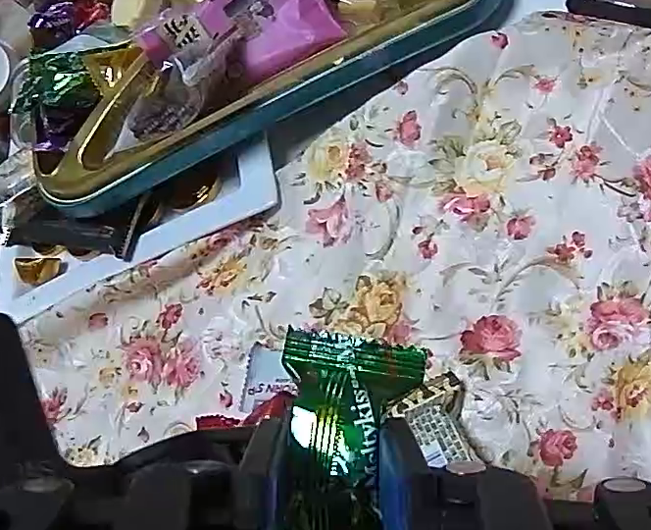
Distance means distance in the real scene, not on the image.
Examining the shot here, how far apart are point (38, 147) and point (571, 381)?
0.332m

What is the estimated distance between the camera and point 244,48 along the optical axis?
0.396m

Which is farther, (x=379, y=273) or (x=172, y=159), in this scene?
(x=172, y=159)

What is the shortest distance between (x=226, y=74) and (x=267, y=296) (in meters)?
0.125

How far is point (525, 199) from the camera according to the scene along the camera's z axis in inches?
13.43

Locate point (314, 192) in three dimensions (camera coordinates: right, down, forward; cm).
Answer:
(-0.6, -3.9, 39.3)

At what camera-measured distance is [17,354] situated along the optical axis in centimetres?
20.5

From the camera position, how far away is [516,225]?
0.339 metres

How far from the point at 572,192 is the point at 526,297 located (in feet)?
0.180

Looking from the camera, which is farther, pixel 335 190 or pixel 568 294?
pixel 335 190

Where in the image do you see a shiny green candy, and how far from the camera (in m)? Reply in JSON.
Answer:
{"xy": [338, 399], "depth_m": 0.138}

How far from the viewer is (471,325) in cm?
32.9

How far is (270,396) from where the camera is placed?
353 mm

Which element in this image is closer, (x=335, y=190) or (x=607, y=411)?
(x=607, y=411)

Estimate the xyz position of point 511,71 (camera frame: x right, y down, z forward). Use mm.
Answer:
(96, -100, 361)

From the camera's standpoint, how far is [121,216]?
434mm

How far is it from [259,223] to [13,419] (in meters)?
0.239

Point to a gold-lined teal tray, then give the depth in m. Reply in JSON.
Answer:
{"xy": [475, 7], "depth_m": 0.380}

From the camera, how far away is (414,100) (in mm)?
372
